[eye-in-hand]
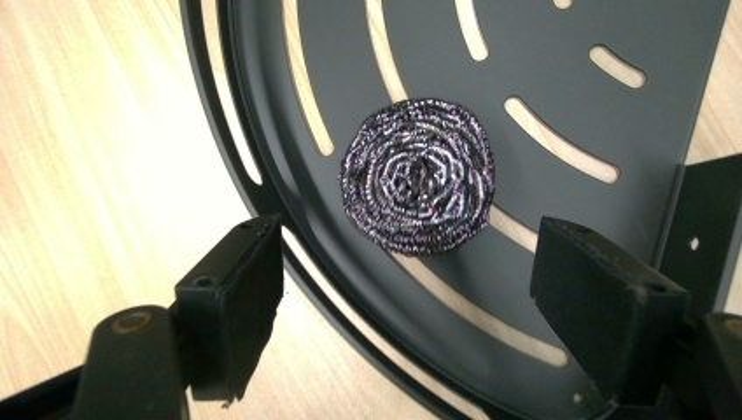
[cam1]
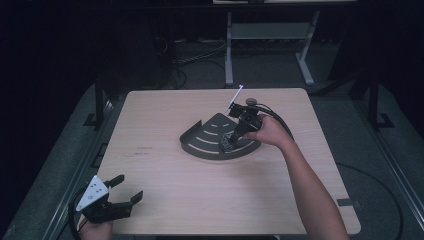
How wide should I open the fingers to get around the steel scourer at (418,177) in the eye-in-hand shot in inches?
About 2.1 in across.

